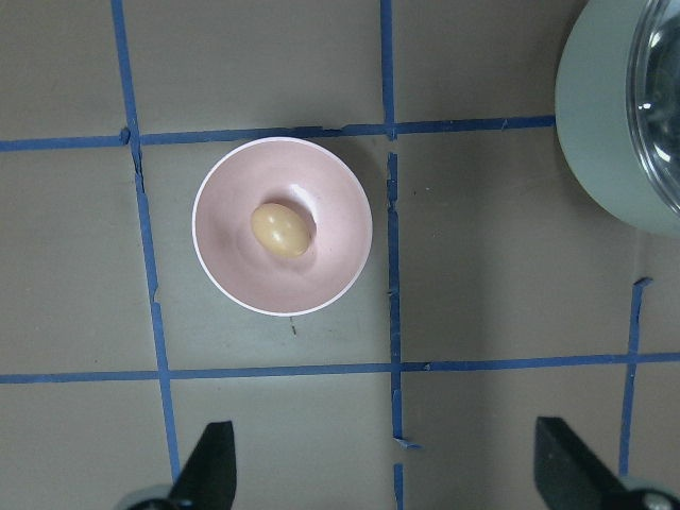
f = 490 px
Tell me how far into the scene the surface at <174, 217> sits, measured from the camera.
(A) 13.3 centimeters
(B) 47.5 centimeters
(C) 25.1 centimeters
B

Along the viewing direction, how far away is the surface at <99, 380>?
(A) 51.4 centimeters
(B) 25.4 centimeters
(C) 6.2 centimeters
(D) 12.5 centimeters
A

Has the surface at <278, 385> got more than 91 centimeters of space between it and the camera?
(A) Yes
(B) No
B

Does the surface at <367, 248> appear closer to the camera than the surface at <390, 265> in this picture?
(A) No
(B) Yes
B

